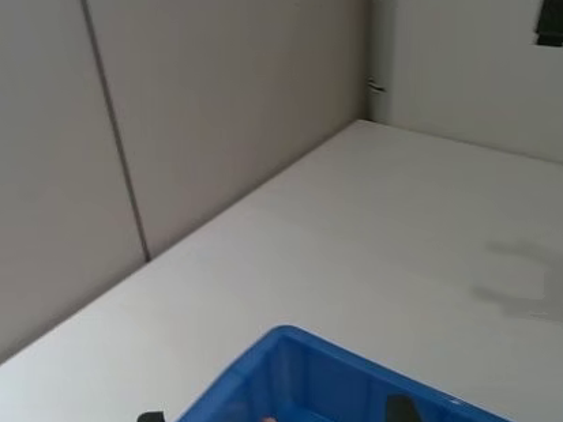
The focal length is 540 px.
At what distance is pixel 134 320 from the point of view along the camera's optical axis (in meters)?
0.479

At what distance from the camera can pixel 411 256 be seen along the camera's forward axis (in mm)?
542

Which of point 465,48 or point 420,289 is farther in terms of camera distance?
point 465,48

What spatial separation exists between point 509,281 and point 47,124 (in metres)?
0.428

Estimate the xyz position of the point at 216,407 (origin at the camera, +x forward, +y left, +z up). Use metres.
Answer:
(0.311, 0.039, -0.117)

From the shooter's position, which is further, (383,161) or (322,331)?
(383,161)

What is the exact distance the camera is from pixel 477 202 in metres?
0.621

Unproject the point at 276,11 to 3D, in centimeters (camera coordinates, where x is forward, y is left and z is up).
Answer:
(61.4, 0.7, 22.3)

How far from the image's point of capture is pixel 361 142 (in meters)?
0.766

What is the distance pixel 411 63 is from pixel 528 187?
0.232 meters

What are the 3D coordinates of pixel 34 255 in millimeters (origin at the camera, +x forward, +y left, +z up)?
(448, 211, -38)

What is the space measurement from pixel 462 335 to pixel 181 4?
38.7 cm

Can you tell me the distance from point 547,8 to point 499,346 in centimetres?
26.1

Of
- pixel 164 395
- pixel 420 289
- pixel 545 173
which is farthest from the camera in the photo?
pixel 545 173

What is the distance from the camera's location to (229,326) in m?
0.469

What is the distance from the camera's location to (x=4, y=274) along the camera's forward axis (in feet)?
1.408

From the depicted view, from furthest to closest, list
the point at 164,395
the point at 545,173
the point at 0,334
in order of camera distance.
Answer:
the point at 545,173, the point at 0,334, the point at 164,395

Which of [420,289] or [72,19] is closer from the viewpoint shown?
[72,19]

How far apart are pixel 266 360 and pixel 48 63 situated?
0.918ft

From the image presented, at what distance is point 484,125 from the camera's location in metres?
0.721

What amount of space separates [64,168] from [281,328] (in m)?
0.234

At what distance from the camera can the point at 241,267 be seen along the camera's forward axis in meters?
0.539

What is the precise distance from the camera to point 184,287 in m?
0.514
